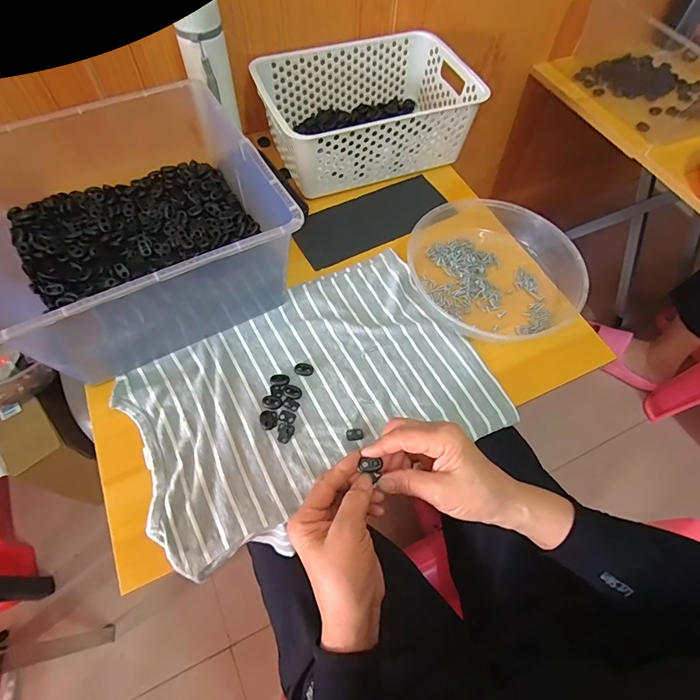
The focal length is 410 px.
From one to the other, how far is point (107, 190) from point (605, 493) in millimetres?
1223

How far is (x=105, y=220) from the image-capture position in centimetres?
52.1

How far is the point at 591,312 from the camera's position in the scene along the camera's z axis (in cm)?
118.2

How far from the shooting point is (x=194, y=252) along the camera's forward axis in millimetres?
500

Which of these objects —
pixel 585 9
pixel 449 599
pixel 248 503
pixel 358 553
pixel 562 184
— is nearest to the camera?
pixel 358 553

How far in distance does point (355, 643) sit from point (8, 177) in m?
0.629

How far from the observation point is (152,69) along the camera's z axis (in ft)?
1.879

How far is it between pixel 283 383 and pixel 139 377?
16.3 centimetres

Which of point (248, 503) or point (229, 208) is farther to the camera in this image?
point (229, 208)

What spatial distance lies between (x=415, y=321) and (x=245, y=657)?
0.705 m

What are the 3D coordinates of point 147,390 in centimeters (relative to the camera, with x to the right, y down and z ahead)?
(-22.6, 4.5, 45.9)

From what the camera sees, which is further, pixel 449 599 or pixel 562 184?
pixel 562 184

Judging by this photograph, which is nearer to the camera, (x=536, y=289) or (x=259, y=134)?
(x=536, y=289)

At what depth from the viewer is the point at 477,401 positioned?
474 mm

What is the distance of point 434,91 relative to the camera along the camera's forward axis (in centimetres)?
71.6

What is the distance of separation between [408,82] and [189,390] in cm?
64.7

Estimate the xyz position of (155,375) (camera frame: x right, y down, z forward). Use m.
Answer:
(-0.222, 0.029, 0.469)

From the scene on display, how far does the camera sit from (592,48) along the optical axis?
33.36 inches

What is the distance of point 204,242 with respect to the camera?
19.60 inches

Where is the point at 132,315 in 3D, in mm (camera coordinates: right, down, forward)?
(-260, -42, 492)

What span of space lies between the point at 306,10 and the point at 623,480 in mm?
1189

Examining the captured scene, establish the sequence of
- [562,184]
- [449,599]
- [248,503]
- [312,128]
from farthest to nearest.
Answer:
[562,184] > [312,128] > [449,599] > [248,503]

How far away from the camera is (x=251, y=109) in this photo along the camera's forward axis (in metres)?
0.668
